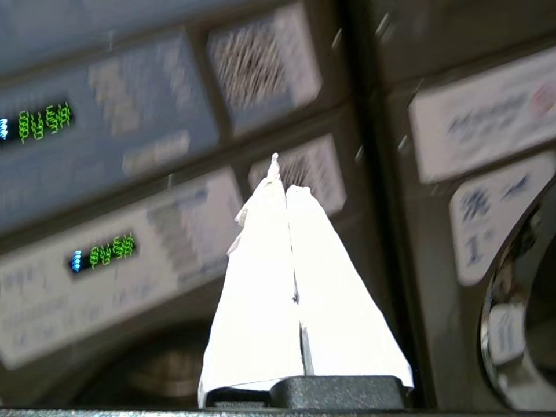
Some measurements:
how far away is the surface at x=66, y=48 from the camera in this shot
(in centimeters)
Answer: 29.3 cm
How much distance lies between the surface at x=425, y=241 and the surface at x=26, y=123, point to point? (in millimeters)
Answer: 456 mm
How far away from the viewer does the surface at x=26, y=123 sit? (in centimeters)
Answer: 29.5 cm
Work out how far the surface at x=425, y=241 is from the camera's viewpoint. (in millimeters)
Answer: 489 mm
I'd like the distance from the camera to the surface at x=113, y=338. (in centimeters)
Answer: 38.2 cm
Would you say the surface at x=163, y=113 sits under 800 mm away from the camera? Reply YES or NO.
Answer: YES
